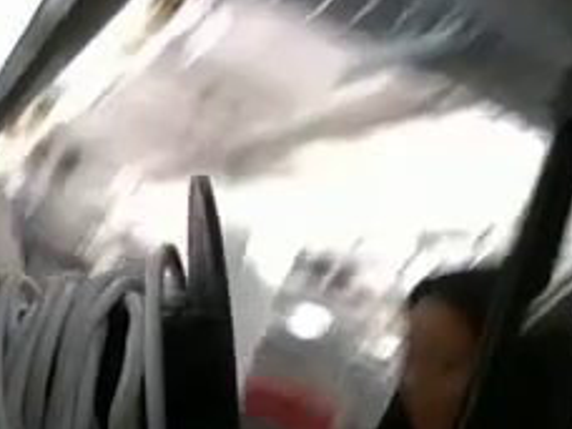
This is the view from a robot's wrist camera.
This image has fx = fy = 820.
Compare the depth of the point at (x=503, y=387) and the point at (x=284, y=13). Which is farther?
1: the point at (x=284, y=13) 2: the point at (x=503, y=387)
1
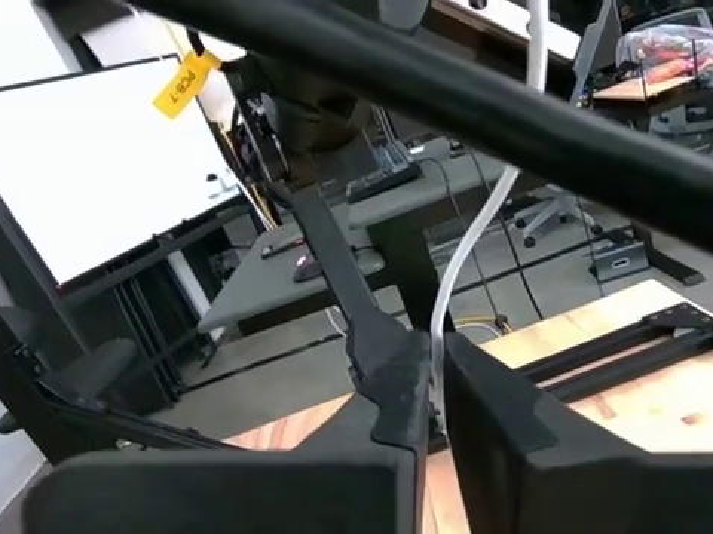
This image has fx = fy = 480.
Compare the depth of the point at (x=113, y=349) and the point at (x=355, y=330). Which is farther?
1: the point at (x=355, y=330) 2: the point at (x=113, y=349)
2
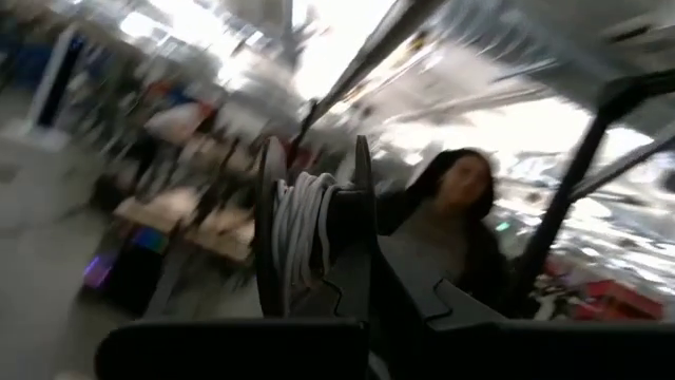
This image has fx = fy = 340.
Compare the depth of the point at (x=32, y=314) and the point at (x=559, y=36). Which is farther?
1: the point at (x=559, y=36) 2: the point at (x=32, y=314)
1
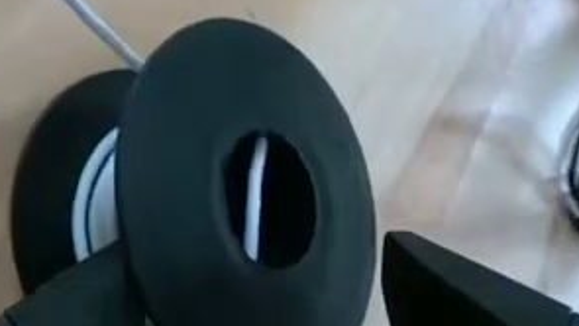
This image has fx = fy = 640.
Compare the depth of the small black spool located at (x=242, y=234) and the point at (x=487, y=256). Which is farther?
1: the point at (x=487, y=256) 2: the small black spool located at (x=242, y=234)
1
